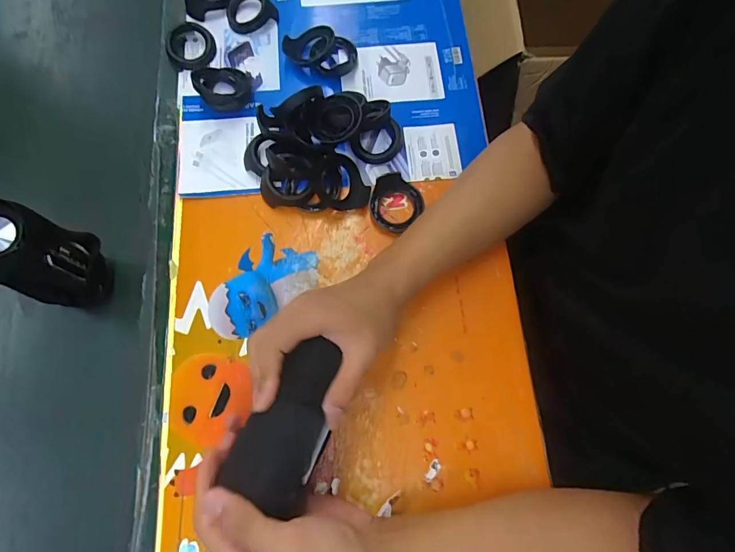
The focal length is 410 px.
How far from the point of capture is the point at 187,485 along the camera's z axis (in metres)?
0.395

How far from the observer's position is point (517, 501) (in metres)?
0.356

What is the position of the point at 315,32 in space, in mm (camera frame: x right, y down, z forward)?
(-68, -315, 536)

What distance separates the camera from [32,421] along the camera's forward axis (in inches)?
17.56

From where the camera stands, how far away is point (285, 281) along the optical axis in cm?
45.4

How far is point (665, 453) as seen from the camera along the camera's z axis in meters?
0.321

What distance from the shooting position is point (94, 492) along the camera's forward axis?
422mm

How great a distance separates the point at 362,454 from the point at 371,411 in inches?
1.62

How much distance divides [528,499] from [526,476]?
0.038m

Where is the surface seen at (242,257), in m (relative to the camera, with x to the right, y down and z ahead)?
(-0.140, -0.020, 0.463)

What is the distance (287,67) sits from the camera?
529mm

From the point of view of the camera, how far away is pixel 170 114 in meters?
0.523

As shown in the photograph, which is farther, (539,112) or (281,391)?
(539,112)

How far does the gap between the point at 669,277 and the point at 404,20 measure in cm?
47.3

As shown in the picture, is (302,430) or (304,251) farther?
(304,251)

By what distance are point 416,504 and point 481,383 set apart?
0.132m

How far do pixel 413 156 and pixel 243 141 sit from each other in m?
0.209

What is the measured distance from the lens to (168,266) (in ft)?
1.531

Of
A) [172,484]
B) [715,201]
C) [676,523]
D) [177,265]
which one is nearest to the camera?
[715,201]

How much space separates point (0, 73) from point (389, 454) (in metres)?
0.774

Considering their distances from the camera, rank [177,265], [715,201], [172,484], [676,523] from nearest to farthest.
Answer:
[715,201]
[676,523]
[172,484]
[177,265]

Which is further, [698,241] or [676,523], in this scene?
[676,523]

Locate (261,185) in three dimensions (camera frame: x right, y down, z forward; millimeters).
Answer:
(-124, -106, 481)
